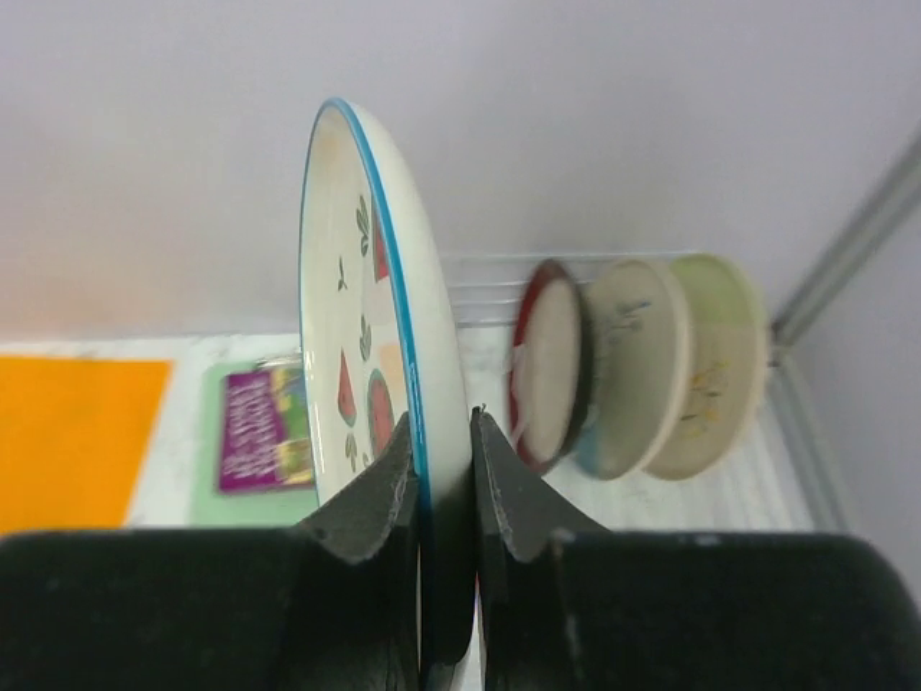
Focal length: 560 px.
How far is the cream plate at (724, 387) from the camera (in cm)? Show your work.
Physical size ~ 18.3 cm
Opposite edges: (700, 471), (725, 259)
Apparent size = sqrt((725 - 700)**2 + (471 - 259)**2) = 213 px
Distance = focal length * physical size / apparent size = 560 * 18.3 / 213 = 48.1 cm
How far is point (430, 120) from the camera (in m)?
0.44
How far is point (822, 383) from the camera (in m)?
0.63
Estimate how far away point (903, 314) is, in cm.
51.1
